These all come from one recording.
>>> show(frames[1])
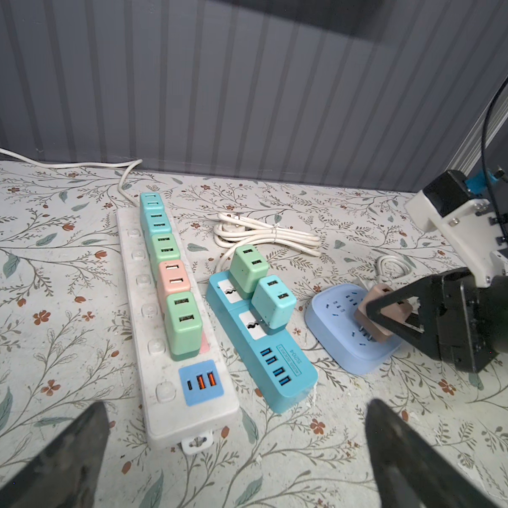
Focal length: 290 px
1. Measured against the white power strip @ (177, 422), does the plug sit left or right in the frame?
Right
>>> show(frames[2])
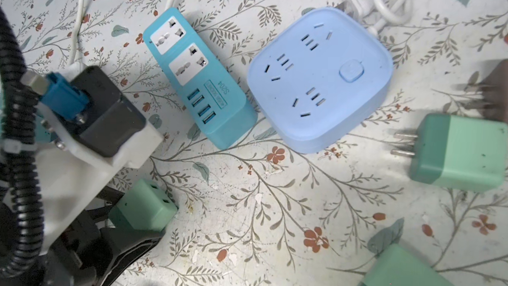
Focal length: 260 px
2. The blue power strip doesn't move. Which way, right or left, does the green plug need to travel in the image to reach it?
Left
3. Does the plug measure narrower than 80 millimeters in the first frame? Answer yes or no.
Yes
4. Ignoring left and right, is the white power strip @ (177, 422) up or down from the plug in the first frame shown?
Down
